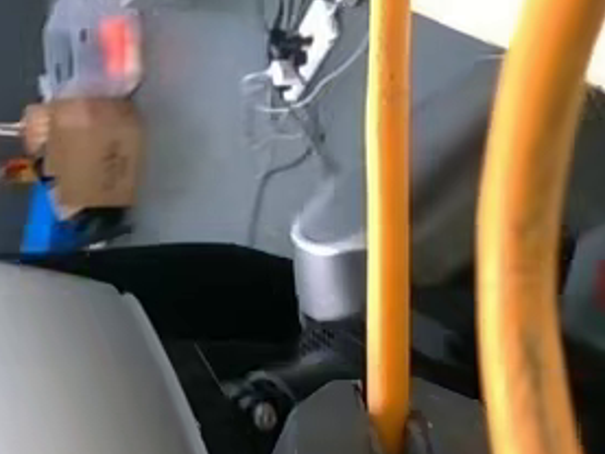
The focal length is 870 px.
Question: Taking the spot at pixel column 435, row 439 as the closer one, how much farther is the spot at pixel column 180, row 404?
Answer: 6.4 inches

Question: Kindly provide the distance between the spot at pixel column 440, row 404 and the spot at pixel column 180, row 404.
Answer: 6.5 inches

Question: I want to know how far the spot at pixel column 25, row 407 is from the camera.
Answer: 8.0 inches

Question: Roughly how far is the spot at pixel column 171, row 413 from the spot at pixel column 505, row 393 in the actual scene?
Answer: 7.2 inches

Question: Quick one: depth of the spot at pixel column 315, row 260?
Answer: 16.2 inches

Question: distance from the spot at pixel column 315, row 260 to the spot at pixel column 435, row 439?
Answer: 13.3 inches

